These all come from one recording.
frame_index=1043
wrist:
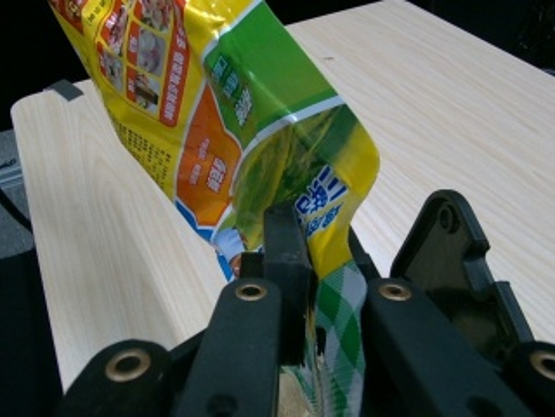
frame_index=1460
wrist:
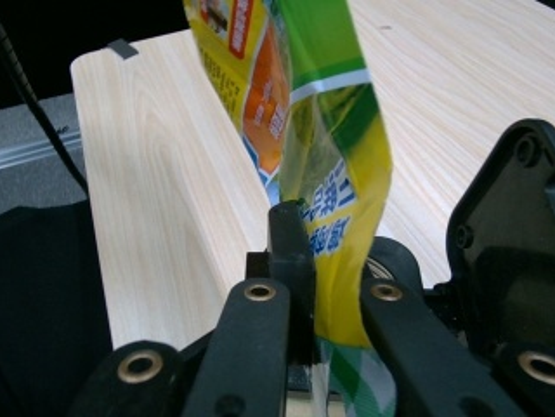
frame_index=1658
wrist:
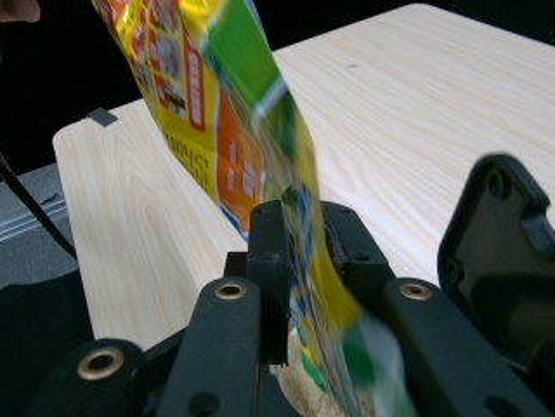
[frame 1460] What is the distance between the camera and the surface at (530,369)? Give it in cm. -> 5.9 centimeters.
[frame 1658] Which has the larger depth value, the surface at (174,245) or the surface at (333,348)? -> The surface at (174,245).
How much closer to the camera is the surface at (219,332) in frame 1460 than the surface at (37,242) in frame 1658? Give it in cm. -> 111.8 centimeters.
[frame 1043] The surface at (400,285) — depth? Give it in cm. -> 7.5 centimeters.
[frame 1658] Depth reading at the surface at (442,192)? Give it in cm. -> 33.0 centimeters.
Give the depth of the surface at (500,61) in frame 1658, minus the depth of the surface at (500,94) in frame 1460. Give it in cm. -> 8.0 centimeters.
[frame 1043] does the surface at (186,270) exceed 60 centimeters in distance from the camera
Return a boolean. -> False
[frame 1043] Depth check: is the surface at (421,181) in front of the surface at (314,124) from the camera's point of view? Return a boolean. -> False
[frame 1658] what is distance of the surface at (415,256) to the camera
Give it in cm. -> 28.8 centimeters.
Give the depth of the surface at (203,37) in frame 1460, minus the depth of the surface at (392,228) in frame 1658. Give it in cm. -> -13.5 centimeters.
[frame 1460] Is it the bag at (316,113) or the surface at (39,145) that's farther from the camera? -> The surface at (39,145).
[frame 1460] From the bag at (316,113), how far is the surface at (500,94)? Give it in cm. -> 39.2 centimeters.
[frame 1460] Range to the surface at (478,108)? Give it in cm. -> 37.5 centimeters.
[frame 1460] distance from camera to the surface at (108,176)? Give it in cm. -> 33.0 centimeters.
